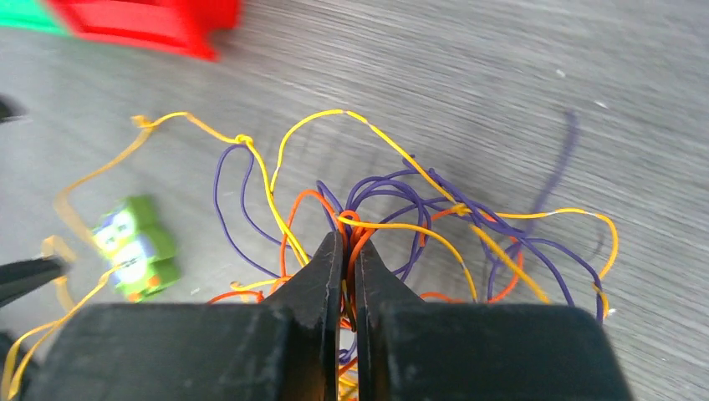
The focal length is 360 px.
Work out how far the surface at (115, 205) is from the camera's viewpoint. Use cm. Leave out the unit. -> 28.5
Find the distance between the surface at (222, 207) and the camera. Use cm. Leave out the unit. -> 24.2
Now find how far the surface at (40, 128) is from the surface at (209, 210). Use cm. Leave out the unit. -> 20.4
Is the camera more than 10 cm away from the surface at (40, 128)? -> Yep.
